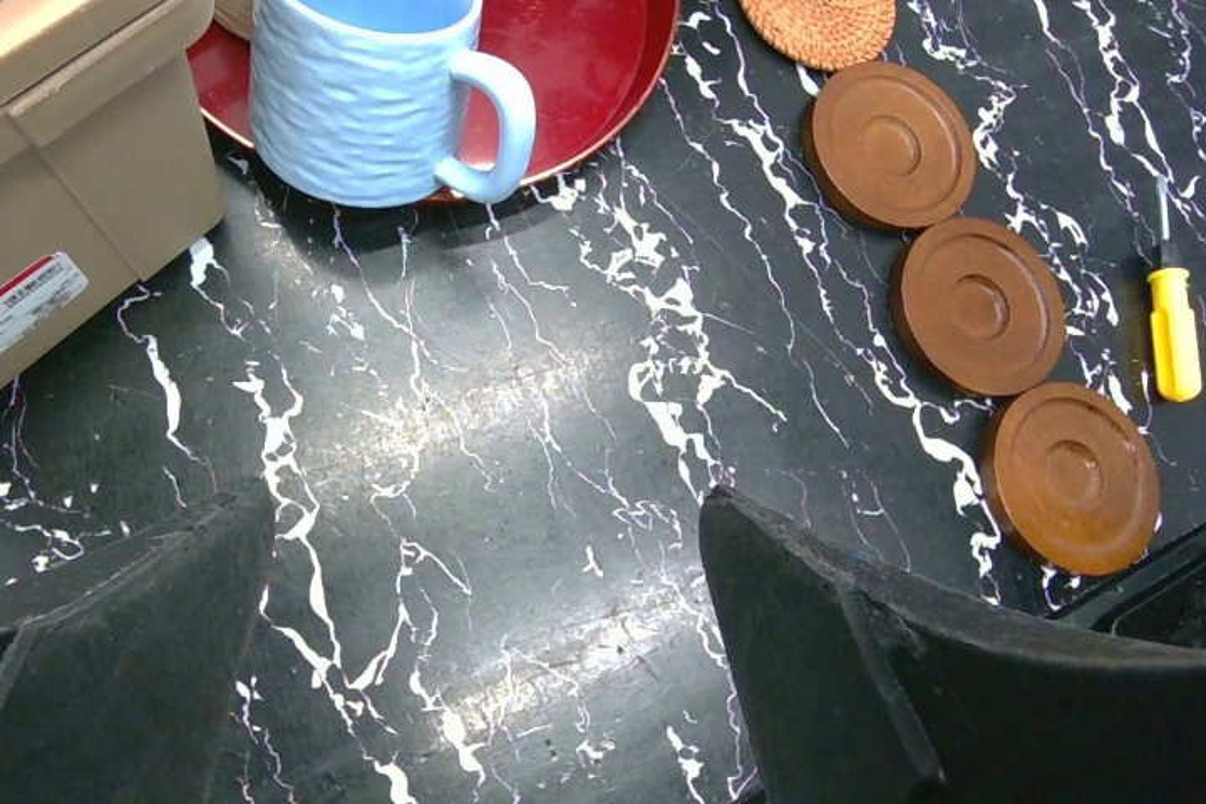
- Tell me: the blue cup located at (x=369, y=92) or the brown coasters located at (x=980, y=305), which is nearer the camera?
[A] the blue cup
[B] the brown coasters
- A
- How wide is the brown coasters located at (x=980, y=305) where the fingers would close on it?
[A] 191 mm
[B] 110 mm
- B
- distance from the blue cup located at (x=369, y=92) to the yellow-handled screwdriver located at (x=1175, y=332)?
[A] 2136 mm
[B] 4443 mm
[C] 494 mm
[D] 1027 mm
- C
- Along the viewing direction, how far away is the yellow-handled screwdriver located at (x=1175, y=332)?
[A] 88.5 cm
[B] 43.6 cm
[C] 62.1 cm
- B
